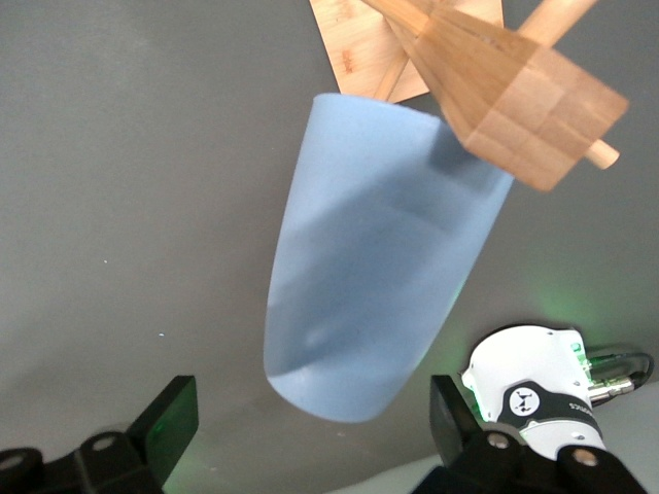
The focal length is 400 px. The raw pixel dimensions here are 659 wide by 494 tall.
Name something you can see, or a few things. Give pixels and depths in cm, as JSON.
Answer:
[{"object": "cup", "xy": [377, 268], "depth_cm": 12.7}]

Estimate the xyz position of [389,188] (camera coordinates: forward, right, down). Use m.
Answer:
(0.117, 0.017, -0.017)

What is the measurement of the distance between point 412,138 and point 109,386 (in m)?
0.805

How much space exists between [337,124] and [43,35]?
1.425 feet

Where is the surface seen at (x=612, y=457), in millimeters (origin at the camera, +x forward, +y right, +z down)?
(94, 66, 50)

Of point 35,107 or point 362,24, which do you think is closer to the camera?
point 362,24

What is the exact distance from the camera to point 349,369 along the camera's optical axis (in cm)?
14.1

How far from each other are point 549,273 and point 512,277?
4.7cm

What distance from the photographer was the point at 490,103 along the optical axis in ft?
0.289

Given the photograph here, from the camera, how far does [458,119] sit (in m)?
0.100

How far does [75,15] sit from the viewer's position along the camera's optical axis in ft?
1.258

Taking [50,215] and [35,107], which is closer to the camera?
[35,107]

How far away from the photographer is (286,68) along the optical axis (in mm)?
399

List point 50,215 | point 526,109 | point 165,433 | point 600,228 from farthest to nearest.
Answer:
point 50,215 > point 600,228 > point 165,433 > point 526,109

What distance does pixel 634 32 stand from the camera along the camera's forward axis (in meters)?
0.363

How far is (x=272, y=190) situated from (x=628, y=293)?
494mm

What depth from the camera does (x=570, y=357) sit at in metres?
0.539

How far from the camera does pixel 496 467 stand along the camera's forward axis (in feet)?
0.308
